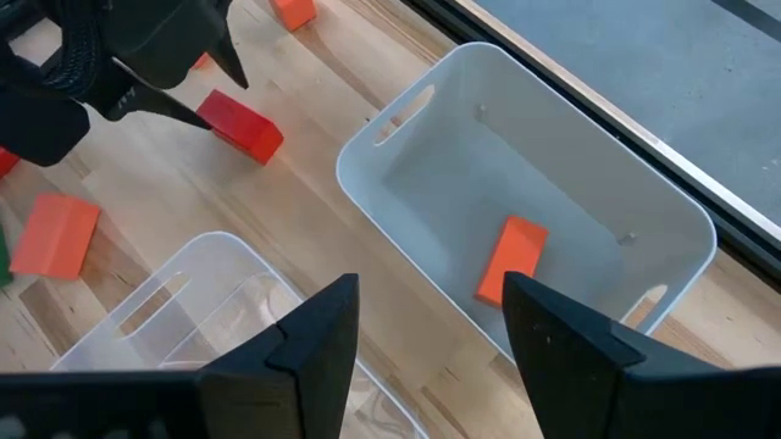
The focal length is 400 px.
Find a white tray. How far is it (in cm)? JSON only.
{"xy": [403, 207], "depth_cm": 31.3}
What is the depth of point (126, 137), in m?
0.342
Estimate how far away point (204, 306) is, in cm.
29.8
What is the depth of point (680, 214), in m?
0.232
